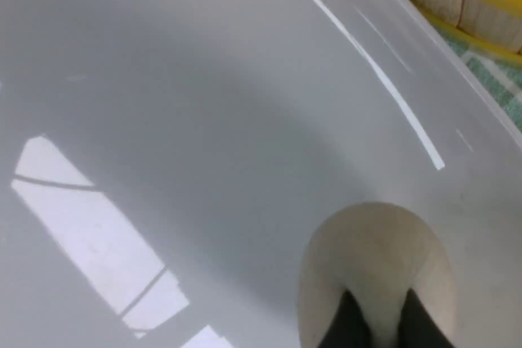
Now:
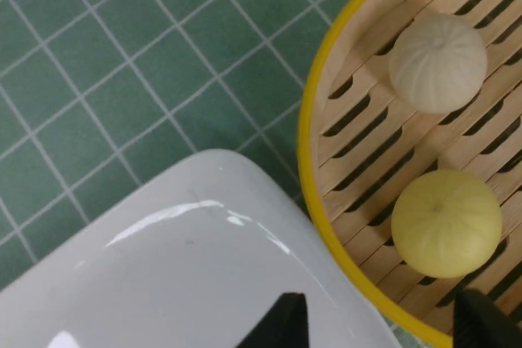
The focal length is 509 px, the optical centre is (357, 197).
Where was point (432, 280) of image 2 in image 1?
out of view
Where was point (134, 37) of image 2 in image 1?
out of view
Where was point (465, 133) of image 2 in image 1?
out of view
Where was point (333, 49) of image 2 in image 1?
out of view
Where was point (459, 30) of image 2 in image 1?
out of view
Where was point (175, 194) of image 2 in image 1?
out of view
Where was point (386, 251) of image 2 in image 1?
out of view
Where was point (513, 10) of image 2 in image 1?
out of view
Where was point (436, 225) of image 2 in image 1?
out of view
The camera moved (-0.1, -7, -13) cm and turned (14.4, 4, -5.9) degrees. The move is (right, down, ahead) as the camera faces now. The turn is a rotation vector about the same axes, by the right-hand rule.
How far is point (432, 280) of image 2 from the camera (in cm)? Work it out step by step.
In image 1: out of view, so can't triangulate
Depth ≈ 28.2 cm
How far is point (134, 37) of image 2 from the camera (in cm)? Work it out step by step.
In image 1: out of view, so can't triangulate
Depth ≈ 35.5 cm
